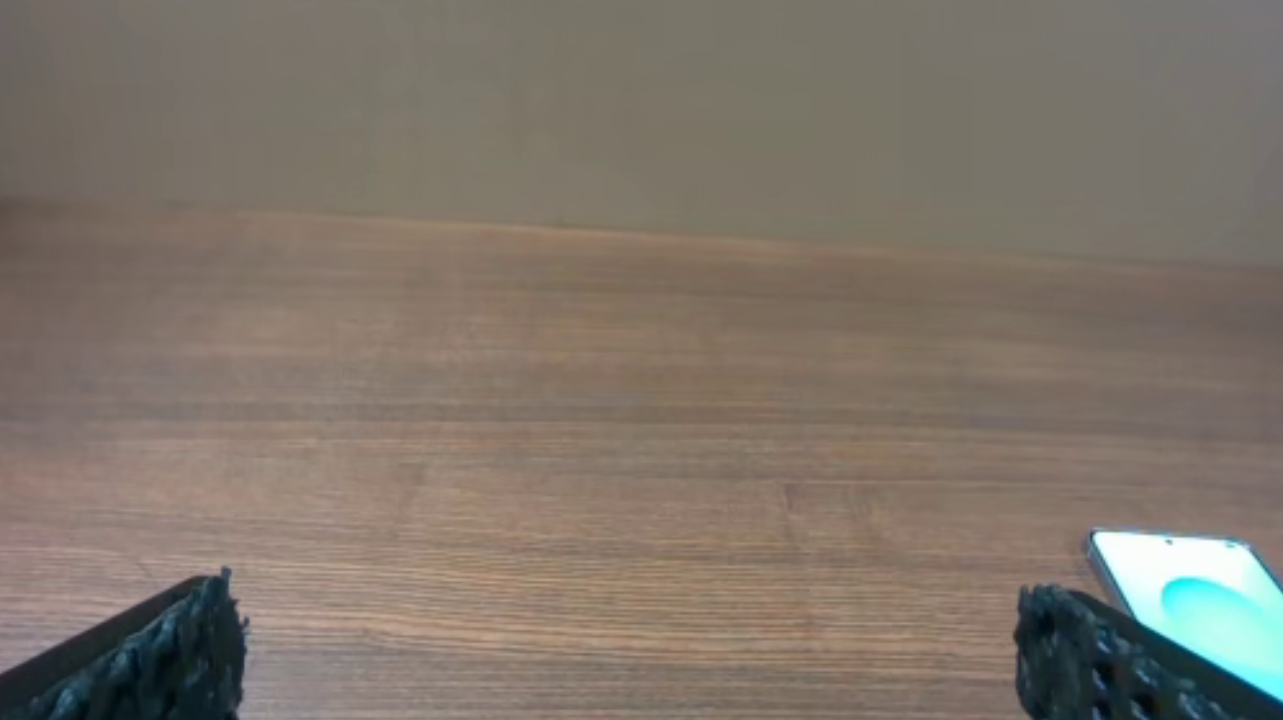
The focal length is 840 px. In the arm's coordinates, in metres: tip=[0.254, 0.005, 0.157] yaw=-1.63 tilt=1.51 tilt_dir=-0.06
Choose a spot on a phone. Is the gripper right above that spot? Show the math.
Phone: pixel (1196, 587)
Where the gripper would land: below the picture
Error right in the picture ≈ 0.235 m
Error up in the picture ≈ 0.175 m
Picture right, in the arm's axes = (cos(yaw), sin(yaw)) = (cos(-1.63), sin(-1.63)) = (-0.059, -0.998)
Picture up, in the arm's axes = (-sin(yaw), cos(yaw)) = (0.998, -0.059)
Move = error right × picture right + error up × picture up = 0.235 × (-0.059, -0.998) + 0.175 × (0.998, -0.059) = (0.161, -0.245) m
New position = tip + move = (0.254, 0.005) + (0.161, -0.245) = (0.415, -0.240) m
Length of the move = √(0.161² + (-0.245)²) = 0.293 m
Lined up (within 0.02 m)? 0.293 ≥ 0.02, so no
